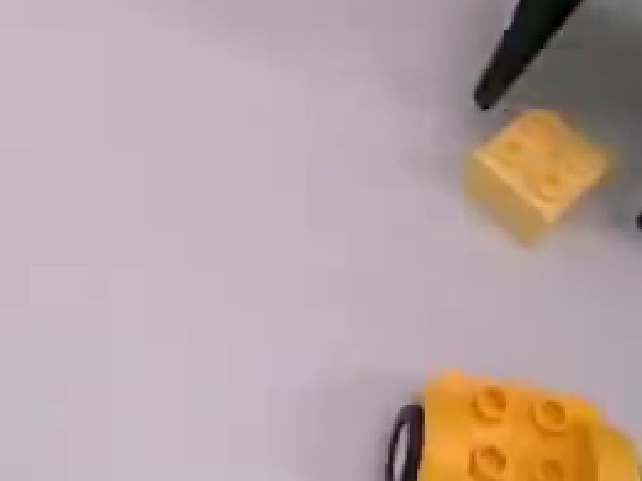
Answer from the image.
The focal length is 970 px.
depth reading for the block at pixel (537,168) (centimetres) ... 31
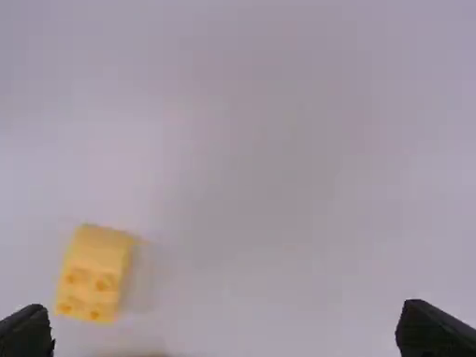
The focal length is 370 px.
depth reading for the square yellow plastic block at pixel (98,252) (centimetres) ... 19
